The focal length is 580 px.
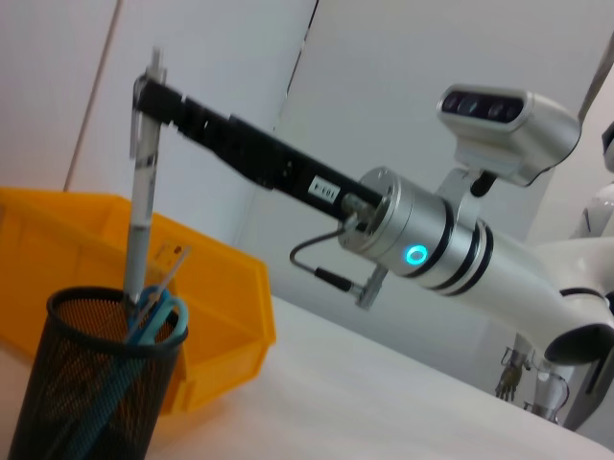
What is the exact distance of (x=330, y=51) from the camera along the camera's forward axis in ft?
2.752

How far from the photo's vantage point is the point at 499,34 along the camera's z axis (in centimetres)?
77.2

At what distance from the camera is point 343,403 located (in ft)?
1.935

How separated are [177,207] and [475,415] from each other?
0.431 metres

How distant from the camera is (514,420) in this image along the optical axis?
27.93 inches

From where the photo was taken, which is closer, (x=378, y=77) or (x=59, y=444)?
(x=59, y=444)

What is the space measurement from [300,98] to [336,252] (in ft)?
0.765

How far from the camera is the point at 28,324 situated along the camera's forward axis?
0.468m

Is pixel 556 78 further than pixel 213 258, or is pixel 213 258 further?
pixel 556 78

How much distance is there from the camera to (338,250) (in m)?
0.862

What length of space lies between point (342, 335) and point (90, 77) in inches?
18.15

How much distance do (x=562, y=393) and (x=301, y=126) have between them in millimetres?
1202

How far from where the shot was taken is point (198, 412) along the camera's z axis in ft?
1.572

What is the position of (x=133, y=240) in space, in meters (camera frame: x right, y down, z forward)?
(-0.104, 0.005, 0.366)

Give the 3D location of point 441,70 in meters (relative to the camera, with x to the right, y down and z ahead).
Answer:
(0.191, -0.220, 0.796)

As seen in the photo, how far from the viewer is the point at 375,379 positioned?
26.83 inches

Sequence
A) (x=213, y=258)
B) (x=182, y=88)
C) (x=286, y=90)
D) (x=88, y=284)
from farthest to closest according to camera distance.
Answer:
(x=286, y=90)
(x=182, y=88)
(x=213, y=258)
(x=88, y=284)

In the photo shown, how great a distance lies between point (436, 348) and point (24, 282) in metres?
0.561

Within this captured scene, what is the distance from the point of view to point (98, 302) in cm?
38.0

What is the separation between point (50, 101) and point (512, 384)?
2.020m

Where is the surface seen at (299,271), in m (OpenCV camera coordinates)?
(-0.001, 0.059, 0.884)

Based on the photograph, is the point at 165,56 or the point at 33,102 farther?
the point at 165,56

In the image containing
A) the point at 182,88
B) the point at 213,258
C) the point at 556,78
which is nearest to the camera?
the point at 213,258
